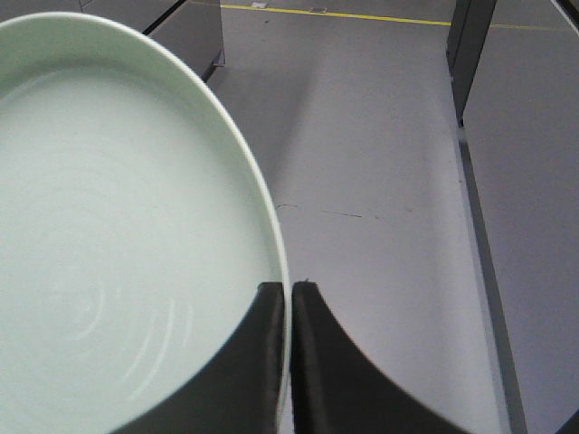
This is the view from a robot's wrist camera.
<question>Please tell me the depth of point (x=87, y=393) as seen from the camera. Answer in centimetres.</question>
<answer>14.8 cm</answer>
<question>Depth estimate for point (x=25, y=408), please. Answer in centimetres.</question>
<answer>14.9 cm</answer>
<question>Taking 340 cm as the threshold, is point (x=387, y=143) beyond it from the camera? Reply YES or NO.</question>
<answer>NO</answer>
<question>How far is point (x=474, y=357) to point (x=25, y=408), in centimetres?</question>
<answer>126.5 cm</answer>
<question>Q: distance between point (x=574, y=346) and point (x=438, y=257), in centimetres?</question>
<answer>67.0 cm</answer>
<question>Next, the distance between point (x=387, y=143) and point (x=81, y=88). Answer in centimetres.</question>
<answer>193.3 cm</answer>
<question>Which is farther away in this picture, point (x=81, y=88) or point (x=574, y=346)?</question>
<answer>point (x=574, y=346)</answer>
